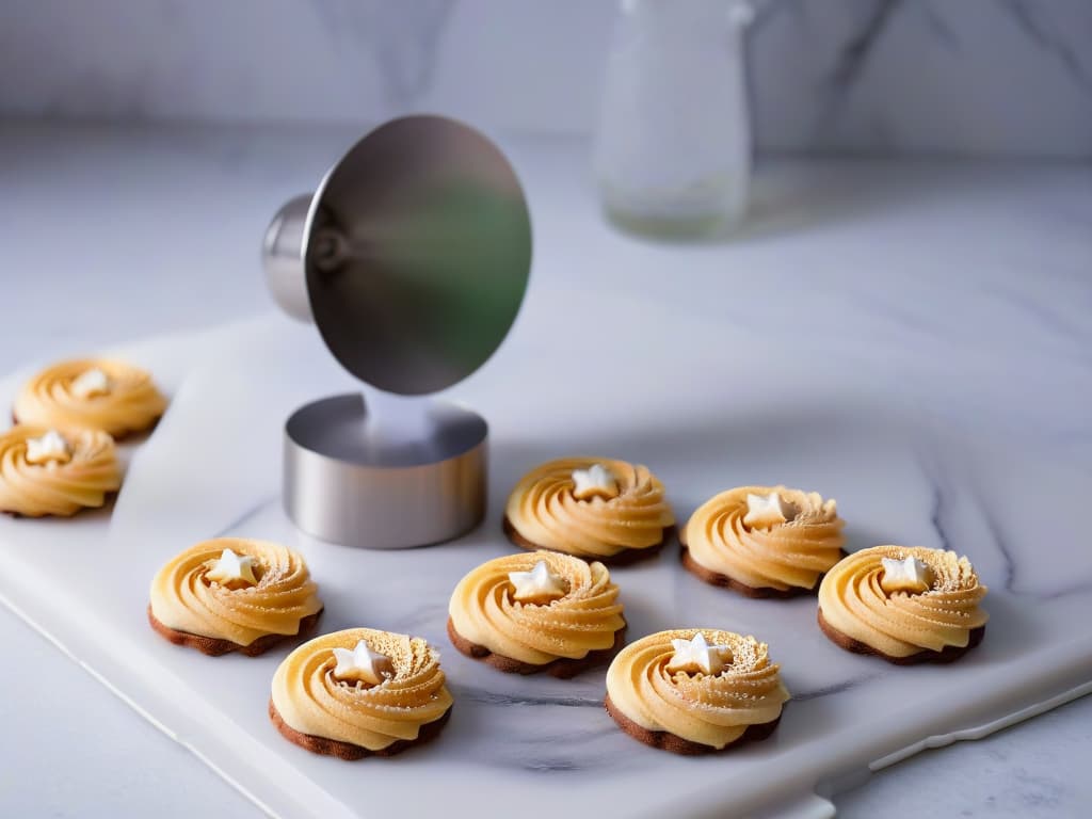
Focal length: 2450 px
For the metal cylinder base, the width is 2.5 in.
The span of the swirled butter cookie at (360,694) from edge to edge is 1.9 in.
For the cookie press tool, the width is 2.9 in.
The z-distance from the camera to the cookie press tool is 31.2 in.
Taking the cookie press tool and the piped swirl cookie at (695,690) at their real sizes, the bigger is the cookie press tool.
